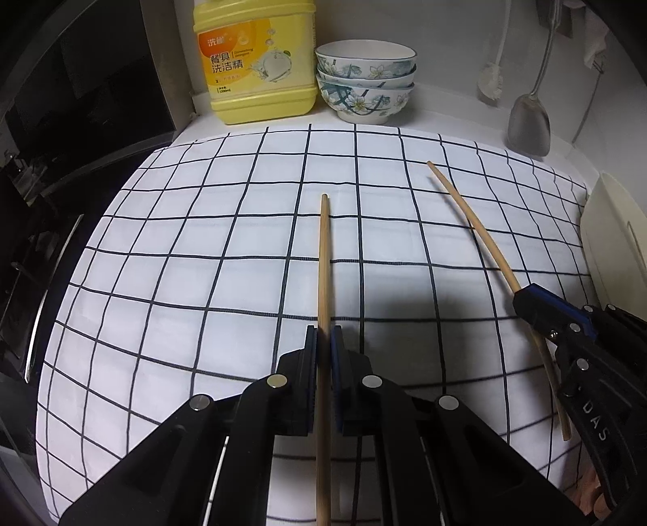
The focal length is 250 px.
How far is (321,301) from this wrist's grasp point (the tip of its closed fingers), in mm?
19

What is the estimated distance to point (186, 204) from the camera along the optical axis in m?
0.188

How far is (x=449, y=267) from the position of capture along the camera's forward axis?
0.507ft

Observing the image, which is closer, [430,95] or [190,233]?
[190,233]

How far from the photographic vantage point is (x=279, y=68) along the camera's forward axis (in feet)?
0.681

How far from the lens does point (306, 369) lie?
8.4 cm

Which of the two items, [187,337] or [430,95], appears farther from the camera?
[430,95]

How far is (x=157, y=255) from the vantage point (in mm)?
161

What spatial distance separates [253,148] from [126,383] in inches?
9.06

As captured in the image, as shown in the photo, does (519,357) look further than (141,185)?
No

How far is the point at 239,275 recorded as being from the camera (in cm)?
15.3

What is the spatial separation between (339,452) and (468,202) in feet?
0.698

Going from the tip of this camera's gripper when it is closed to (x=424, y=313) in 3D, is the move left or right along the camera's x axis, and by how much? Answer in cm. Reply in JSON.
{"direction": "right", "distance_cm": 6.1}

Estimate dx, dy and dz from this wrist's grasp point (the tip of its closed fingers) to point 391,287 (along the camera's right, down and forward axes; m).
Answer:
(0.042, -0.024, 0.017)

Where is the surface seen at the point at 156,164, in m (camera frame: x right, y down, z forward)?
(-0.196, -0.124, 0.222)

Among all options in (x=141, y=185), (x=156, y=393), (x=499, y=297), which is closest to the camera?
(x=156, y=393)

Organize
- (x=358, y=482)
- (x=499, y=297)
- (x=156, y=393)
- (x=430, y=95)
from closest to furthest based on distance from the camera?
(x=358, y=482)
(x=156, y=393)
(x=499, y=297)
(x=430, y=95)

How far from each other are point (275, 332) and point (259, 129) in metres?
0.218

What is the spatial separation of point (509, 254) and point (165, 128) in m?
0.438

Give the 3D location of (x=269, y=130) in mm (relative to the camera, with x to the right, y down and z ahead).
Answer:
(-58, -150, 231)

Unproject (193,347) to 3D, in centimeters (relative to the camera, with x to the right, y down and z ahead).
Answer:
(-7.7, 4.5, 12.7)

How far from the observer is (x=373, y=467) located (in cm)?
9.3

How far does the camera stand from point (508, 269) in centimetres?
12.6

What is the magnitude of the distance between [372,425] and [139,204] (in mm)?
258

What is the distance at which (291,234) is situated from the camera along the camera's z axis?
16.9 cm

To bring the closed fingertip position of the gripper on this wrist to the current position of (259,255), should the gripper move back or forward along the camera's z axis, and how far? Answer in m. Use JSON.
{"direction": "forward", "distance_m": 0.030}
